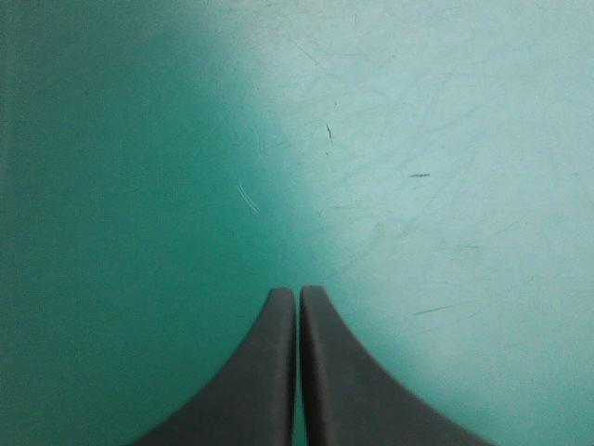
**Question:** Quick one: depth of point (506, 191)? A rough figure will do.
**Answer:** 21 cm

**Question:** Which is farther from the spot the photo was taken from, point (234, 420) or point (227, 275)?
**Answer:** point (227, 275)

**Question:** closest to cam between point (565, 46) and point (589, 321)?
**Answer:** point (589, 321)

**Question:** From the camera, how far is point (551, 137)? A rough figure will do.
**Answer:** 21 cm

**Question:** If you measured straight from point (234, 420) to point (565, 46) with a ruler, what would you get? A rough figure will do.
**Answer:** 24 cm

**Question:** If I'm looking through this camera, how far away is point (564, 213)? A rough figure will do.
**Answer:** 20 cm

